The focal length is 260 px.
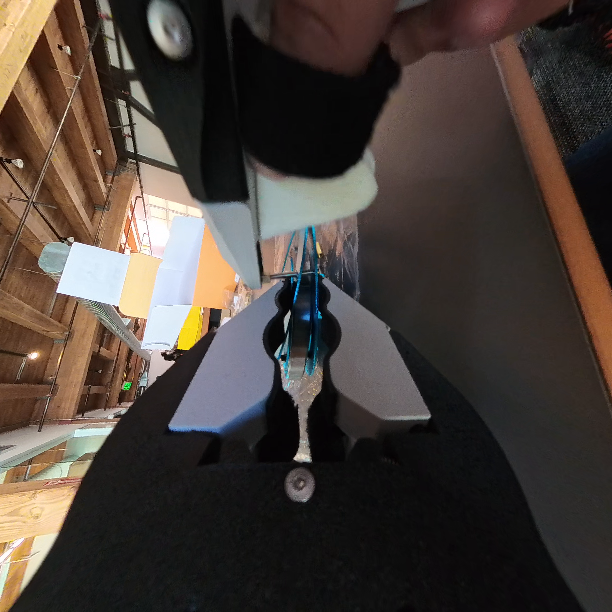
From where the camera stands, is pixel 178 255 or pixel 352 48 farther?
pixel 178 255

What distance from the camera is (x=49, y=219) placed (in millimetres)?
4803

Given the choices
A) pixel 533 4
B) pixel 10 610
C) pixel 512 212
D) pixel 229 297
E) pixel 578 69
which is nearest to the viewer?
pixel 10 610

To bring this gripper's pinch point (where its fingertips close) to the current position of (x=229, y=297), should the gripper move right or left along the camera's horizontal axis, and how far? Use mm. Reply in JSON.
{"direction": "left", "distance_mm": 169}

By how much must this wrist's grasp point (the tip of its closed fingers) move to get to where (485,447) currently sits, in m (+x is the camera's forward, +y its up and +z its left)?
(-0.093, -0.047, -0.042)

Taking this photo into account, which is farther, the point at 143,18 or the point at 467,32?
the point at 467,32

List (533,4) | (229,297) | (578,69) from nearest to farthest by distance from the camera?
(533,4)
(229,297)
(578,69)

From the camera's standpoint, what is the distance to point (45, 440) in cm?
403.6

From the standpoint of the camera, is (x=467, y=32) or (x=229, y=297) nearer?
(x=467, y=32)

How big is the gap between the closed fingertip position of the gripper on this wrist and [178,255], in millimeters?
922

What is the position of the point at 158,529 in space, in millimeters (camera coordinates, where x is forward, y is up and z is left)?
(44, -38, 25)

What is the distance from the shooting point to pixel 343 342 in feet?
0.297

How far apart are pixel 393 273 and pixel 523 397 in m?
0.080

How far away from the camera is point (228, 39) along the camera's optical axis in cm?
4.8

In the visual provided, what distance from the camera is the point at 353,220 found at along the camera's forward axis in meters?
0.188

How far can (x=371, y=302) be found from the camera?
0.518ft

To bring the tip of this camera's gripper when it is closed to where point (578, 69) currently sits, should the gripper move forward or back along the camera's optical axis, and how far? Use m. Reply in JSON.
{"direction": "forward", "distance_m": 0.549}

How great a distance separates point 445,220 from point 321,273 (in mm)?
113

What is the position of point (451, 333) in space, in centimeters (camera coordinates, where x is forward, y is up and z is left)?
(10.8, -1.2, -6.1)

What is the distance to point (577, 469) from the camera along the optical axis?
7.0 cm

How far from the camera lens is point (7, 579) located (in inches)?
150.46

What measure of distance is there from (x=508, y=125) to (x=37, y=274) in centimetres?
702.0

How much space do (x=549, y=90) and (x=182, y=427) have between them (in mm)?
1219

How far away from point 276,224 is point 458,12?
0.234ft

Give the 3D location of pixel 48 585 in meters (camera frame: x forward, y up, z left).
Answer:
(0.041, -0.045, 0.041)

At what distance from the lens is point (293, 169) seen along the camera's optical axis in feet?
0.227

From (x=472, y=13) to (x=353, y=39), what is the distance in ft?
0.129
